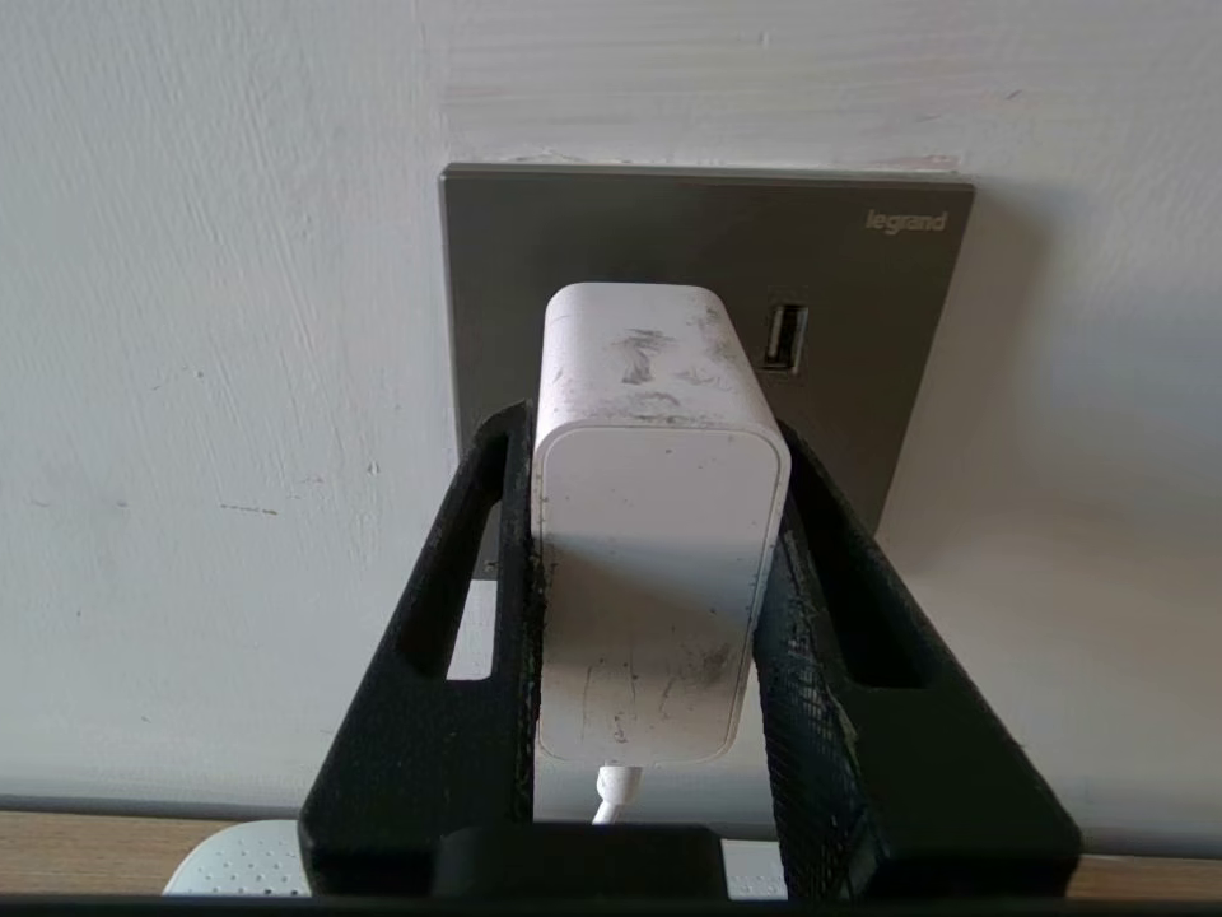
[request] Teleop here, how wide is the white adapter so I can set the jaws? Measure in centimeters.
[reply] 2.9 cm
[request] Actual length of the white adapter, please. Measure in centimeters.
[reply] 6.9 cm
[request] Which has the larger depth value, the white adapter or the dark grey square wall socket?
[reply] the dark grey square wall socket
